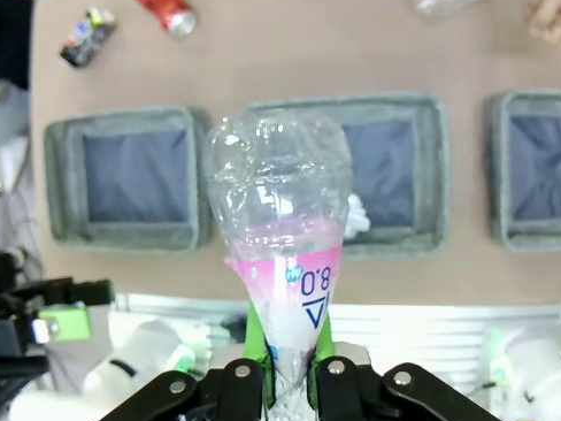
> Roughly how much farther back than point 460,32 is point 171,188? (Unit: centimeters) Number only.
11.8
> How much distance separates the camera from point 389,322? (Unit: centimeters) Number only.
80.0
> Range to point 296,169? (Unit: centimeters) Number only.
10.8
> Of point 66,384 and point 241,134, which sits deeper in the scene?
point 66,384
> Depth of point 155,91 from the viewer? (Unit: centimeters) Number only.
67.2
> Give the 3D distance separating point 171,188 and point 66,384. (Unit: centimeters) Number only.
185.6
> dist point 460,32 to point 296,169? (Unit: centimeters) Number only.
59.4
